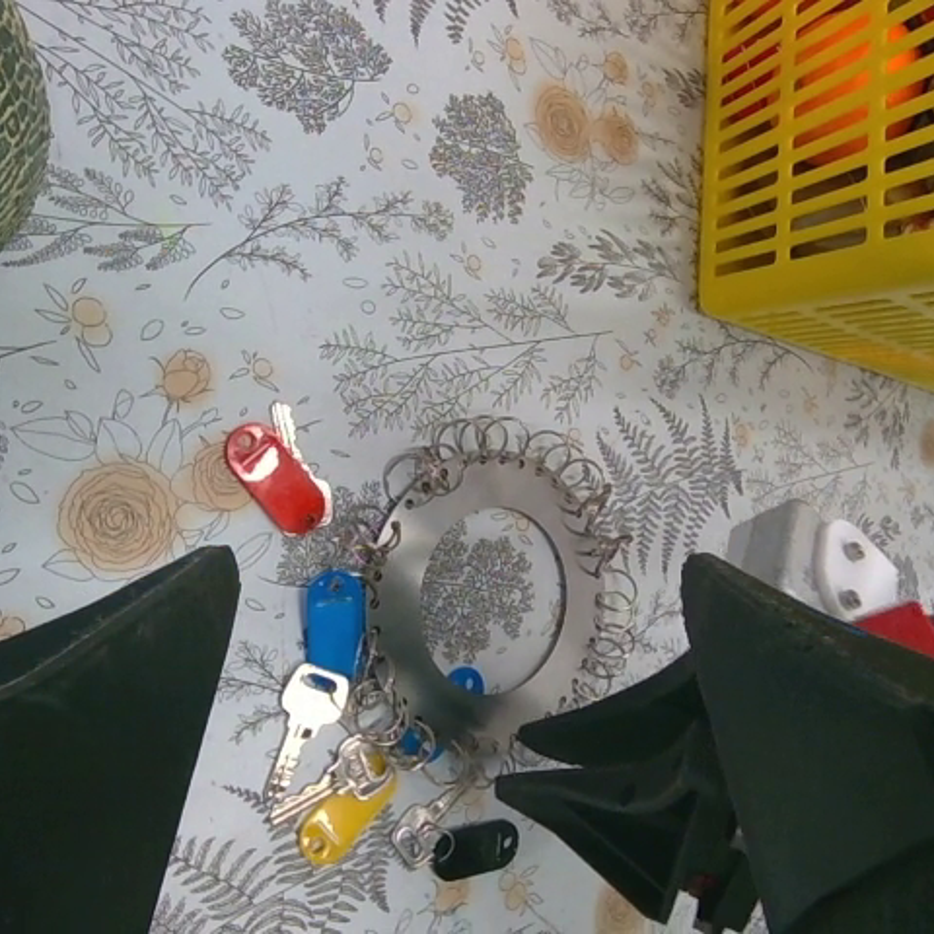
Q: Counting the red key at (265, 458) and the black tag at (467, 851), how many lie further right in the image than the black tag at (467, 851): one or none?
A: None.
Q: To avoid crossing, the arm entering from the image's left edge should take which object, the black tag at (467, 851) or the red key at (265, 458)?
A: The red key.
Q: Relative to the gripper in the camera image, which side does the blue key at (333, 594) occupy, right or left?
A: Left.
